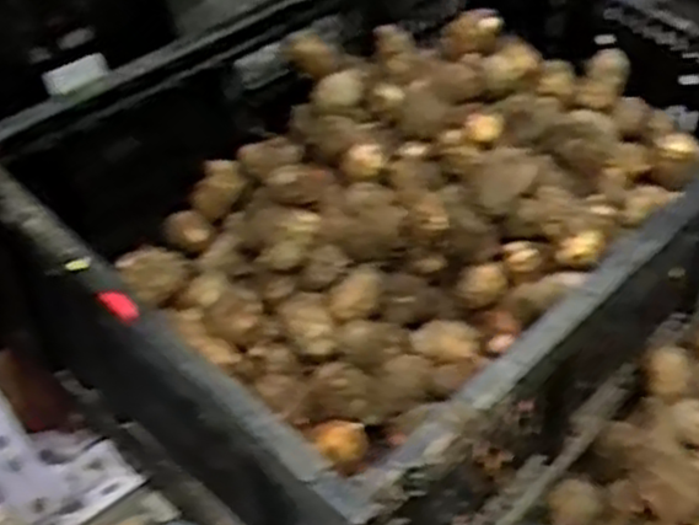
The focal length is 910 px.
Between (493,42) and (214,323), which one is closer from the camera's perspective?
(214,323)

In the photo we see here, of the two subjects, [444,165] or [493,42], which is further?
[493,42]

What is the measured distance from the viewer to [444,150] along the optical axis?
2.495 feet

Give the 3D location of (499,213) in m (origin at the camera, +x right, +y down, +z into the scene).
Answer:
(0.118, -0.038, 0.703)

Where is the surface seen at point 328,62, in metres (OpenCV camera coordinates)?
(-0.015, -0.177, 0.830)

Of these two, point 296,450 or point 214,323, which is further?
point 214,323

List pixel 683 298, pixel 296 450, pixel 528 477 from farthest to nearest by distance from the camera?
pixel 683 298, pixel 528 477, pixel 296 450

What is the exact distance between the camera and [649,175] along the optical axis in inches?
31.80

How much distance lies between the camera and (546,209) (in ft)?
2.33

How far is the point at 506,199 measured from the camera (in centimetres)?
70.4

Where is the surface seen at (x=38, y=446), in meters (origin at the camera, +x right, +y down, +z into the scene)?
(-0.258, 0.157, 0.804)

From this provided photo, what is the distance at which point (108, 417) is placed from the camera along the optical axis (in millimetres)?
756

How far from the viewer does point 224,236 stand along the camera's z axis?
799 mm

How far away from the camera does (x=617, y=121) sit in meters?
0.85

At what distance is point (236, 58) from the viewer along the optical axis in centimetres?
78.5

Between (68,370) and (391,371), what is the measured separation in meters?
0.27

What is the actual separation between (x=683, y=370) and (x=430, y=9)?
17.48 inches

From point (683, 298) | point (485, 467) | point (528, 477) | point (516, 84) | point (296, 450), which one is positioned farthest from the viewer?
point (516, 84)

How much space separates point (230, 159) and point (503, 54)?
275 mm

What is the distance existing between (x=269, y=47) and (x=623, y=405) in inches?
16.54

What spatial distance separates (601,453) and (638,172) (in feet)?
0.92

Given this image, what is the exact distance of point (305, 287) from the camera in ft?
2.33

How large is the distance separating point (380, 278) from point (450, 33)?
0.30 metres
